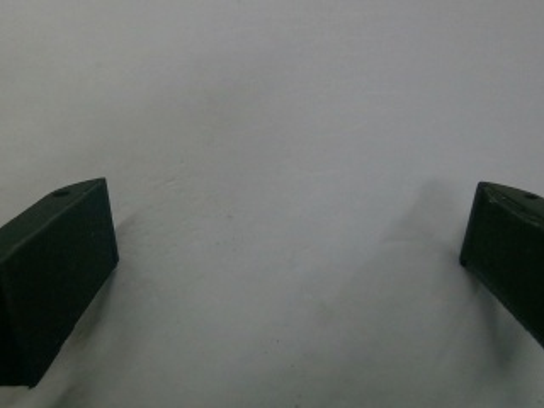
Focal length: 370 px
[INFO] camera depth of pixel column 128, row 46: 127 mm
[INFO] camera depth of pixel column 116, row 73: 122 mm
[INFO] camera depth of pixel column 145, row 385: 85 mm
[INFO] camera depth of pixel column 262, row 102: 120 mm
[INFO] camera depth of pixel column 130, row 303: 92 mm
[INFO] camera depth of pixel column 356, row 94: 123 mm
